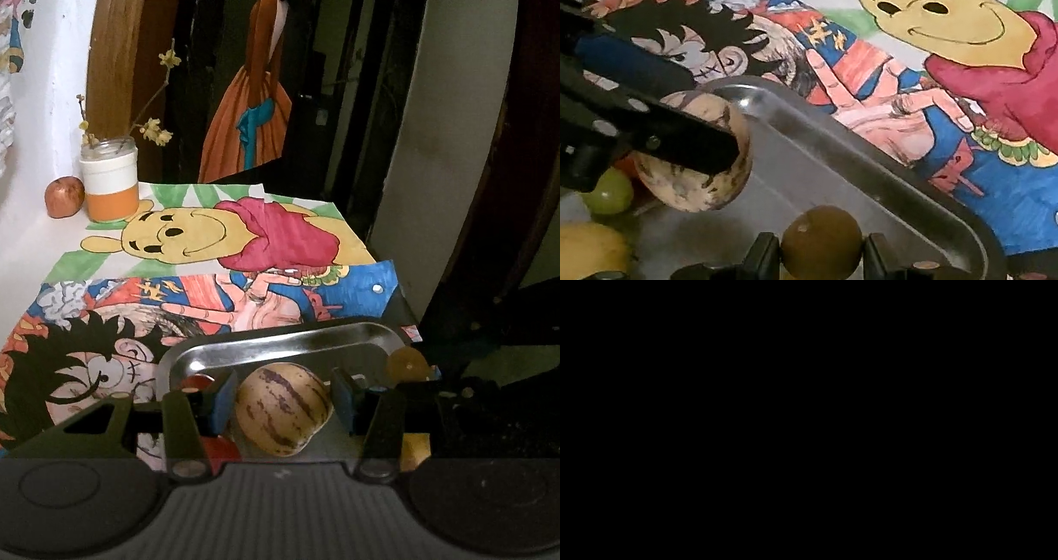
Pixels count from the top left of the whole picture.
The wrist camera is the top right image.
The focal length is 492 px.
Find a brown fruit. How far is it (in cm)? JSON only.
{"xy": [822, 246], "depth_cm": 14.1}
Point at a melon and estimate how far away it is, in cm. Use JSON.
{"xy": [709, 181], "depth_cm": 19.2}
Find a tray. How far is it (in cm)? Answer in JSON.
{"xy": [881, 194], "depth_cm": 25.8}
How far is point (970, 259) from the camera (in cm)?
22.4
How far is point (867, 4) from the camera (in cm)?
43.0
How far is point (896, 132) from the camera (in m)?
0.300
